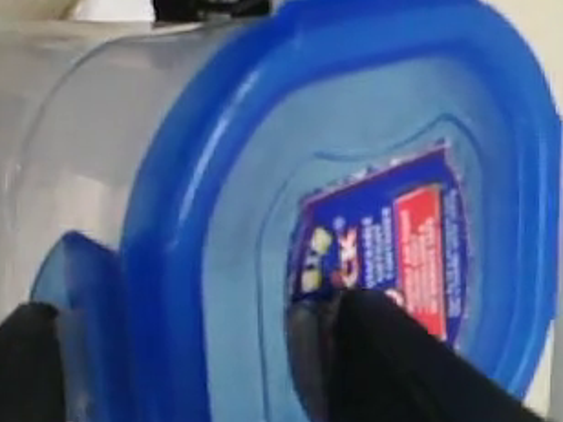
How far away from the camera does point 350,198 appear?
0.415 feet

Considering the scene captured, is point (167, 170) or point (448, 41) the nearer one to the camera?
point (167, 170)

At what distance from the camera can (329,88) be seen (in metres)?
0.119

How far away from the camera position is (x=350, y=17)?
0.392 feet

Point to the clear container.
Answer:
[46,161]

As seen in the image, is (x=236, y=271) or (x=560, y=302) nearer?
(x=236, y=271)

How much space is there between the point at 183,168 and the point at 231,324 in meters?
0.022

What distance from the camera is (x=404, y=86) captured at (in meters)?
0.129

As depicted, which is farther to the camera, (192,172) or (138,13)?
(138,13)

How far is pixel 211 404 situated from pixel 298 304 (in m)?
0.018

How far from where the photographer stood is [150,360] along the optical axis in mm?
111

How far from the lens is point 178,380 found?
0.365 ft

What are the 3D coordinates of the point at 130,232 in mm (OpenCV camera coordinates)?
(-18, 3, 109)

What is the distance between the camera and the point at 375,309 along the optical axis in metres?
0.112

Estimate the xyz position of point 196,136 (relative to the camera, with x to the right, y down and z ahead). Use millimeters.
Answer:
(-10, -9, 107)

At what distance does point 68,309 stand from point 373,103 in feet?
0.164

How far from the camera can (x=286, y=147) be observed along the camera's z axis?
11.5 centimetres

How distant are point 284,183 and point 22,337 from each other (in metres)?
0.038
